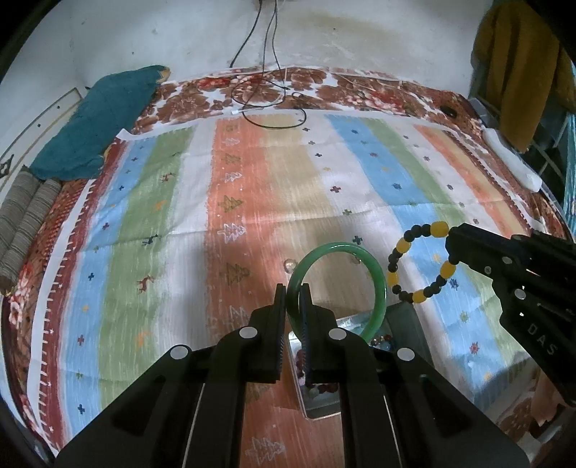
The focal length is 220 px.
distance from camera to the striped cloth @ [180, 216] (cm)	34
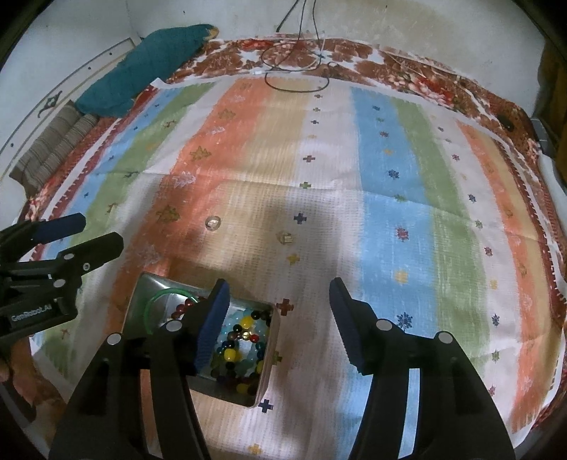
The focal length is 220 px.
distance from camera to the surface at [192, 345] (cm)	7
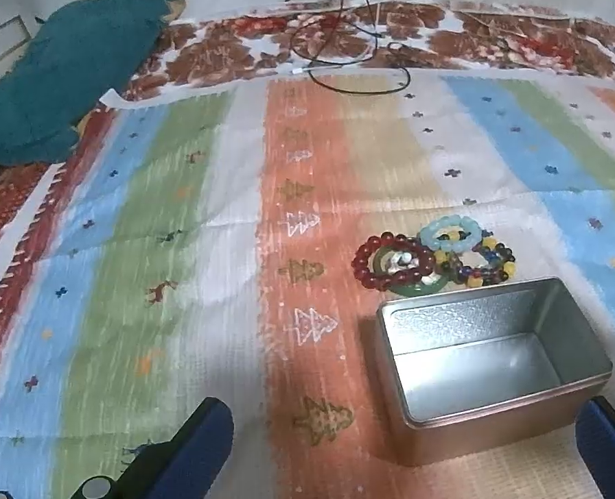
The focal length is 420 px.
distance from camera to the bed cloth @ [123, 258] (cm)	43
